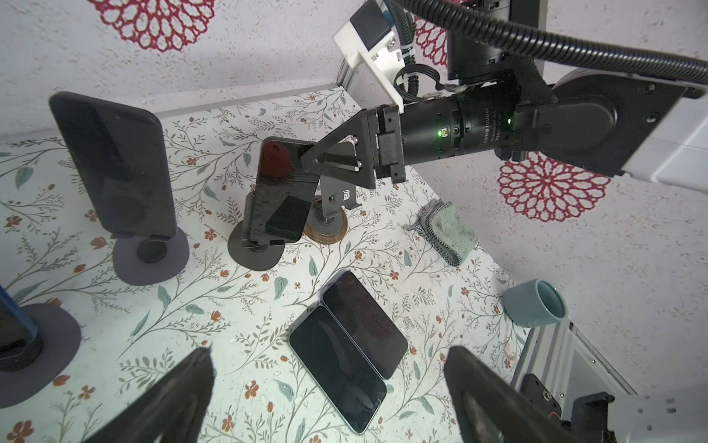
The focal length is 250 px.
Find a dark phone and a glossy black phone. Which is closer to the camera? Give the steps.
Dark phone: pixel (347, 299), depth ≈ 37.2 cm
Glossy black phone: pixel (111, 134), depth ≈ 20.2 cm
Compare the depths: 20.2 < 37.2
Answer: glossy black phone
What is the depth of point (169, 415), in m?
0.068
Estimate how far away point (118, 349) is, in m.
0.265
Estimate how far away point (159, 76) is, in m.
0.411
